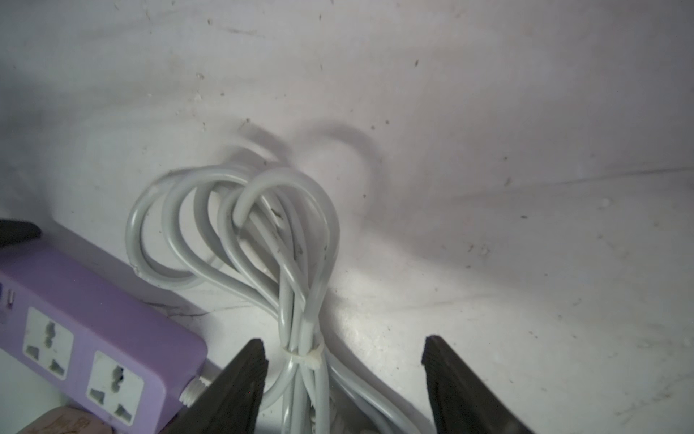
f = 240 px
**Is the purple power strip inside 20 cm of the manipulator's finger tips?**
yes

